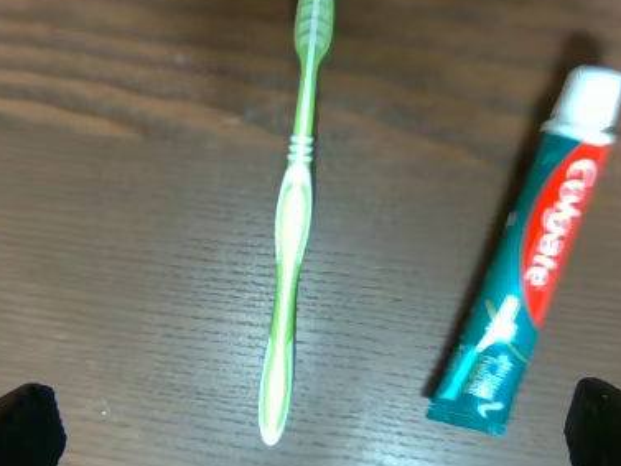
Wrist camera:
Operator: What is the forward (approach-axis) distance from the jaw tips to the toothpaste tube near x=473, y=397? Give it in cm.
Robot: 8.6 centimeters.
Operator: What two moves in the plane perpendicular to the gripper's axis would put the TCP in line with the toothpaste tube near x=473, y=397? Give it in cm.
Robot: 6.8 centimeters to the right, then 8.1 centimeters down.
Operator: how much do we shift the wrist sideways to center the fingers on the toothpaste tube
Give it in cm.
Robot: 6.8 centimeters to the right.
